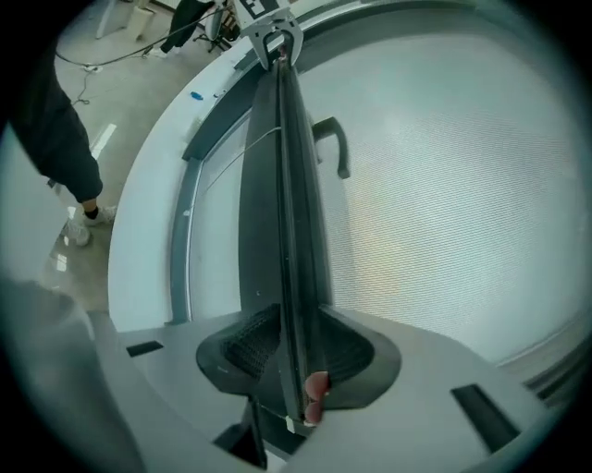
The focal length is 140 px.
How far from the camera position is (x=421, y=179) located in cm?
12.9

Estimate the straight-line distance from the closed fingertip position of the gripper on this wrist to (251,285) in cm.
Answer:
6.7

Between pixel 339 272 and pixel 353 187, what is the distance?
0.113m

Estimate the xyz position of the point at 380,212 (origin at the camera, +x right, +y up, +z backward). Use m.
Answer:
(0.099, 0.031, -0.153)

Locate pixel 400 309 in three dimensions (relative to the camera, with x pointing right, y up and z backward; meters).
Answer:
(0.114, -0.081, -0.127)

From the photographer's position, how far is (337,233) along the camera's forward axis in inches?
7.00

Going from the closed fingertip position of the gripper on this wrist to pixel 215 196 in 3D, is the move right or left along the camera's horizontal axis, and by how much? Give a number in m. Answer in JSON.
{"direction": "left", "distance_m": 0.319}

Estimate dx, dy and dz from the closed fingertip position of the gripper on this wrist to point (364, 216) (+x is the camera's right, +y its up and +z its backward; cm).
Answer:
(8.9, 7.9, -5.7)

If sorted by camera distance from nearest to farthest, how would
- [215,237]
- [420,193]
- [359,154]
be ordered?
[420,193], [359,154], [215,237]

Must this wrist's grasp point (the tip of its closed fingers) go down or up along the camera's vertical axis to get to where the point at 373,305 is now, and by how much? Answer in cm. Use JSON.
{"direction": "down", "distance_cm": 2.7}

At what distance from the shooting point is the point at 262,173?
0.161 metres

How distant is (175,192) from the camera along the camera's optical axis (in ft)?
1.914

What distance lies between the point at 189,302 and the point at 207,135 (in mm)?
796

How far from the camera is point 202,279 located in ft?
1.539

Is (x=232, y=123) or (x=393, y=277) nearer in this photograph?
(x=393, y=277)

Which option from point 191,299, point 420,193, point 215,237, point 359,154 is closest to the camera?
point 420,193

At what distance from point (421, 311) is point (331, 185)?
0.635 ft

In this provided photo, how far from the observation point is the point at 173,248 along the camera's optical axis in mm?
523

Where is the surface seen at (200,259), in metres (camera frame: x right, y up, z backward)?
(-0.398, -0.088, -0.494)

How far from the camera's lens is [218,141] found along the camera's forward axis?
0.553 meters

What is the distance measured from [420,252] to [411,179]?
88 mm

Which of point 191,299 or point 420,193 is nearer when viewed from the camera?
point 420,193

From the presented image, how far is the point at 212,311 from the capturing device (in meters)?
0.409

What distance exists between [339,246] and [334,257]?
16 mm

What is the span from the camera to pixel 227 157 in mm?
487

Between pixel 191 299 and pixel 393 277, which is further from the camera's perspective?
pixel 191 299

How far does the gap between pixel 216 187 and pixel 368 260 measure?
22.60 inches
